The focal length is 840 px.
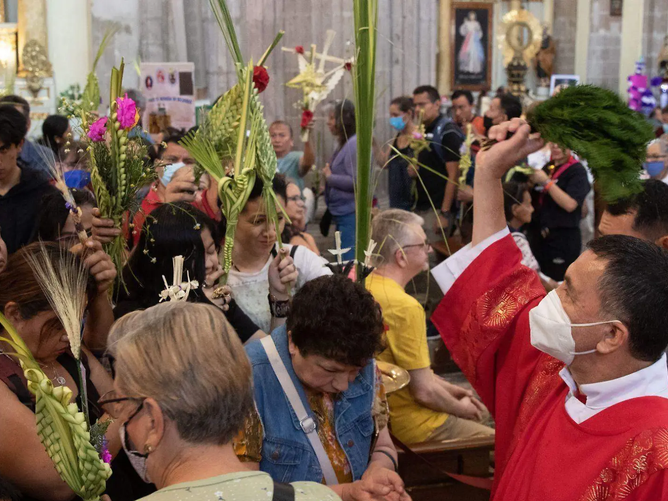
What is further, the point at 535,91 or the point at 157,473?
the point at 535,91

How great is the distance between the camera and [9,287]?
225 centimetres

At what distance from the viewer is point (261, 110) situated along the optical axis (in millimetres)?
2718

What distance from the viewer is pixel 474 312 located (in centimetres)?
250

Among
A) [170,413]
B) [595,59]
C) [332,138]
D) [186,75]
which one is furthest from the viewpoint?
[595,59]

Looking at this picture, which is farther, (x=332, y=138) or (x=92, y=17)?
(x=92, y=17)

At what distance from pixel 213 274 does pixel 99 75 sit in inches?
305

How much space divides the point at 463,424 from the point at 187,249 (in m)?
1.34

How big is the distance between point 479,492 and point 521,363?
122 cm

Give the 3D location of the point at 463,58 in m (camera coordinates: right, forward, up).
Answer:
(3.19, 20.85, 4.75)

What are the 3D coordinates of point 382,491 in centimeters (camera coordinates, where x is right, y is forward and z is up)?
(13, 225, -64)

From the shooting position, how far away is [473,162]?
688cm

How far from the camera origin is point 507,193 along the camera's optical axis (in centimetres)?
489

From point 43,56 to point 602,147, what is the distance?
11.1 meters

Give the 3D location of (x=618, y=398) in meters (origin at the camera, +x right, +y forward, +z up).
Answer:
(0.65, 1.94, -0.34)

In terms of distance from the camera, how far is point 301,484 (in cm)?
154

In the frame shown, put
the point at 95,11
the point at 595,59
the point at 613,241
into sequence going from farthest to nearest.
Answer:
the point at 595,59, the point at 95,11, the point at 613,241

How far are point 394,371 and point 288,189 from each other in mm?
1713

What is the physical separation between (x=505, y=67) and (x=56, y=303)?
63.9 feet

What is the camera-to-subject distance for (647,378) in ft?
6.32

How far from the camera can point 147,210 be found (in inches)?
142

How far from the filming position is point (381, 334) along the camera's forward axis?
2249 mm

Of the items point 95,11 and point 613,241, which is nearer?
point 613,241
